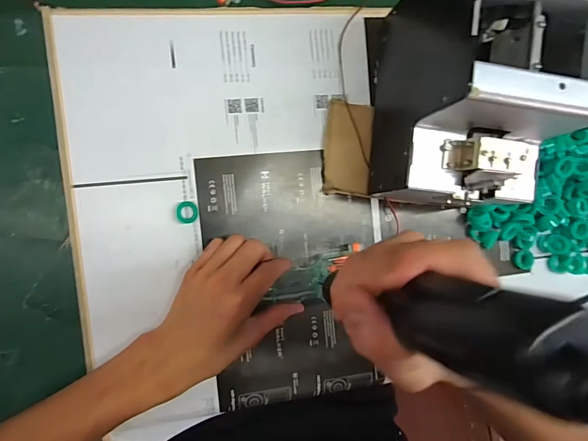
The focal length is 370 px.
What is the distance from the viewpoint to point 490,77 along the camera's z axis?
26.6cm

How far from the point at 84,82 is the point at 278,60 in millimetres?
186

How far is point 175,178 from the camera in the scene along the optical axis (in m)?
0.354

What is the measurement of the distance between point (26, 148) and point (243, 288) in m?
0.236

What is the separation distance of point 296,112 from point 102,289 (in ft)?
0.843

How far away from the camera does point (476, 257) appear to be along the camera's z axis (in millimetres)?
178

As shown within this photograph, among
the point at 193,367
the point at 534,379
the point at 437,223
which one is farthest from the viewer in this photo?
the point at 437,223

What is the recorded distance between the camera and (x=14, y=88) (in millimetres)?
315

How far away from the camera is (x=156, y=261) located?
1.129 feet

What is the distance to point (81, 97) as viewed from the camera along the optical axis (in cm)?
32.9

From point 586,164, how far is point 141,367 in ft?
1.609

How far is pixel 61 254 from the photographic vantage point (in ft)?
1.058

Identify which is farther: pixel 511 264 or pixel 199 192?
pixel 511 264

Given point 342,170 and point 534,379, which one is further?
point 342,170

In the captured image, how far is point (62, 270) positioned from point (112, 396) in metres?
0.121

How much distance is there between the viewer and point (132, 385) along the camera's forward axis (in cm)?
29.7

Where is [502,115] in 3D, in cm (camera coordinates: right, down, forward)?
(17.0, -8.6, 33.0)

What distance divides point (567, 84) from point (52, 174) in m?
0.417

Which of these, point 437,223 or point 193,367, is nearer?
point 193,367

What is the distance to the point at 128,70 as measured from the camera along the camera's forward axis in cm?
34.2

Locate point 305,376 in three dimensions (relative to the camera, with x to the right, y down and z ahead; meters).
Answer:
(0.010, 0.163, 0.388)

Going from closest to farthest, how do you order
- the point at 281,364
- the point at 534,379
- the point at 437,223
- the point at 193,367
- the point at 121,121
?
the point at 534,379 < the point at 193,367 < the point at 121,121 < the point at 281,364 < the point at 437,223

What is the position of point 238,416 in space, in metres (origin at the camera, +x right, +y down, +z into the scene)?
(-0.072, 0.249, 0.462)
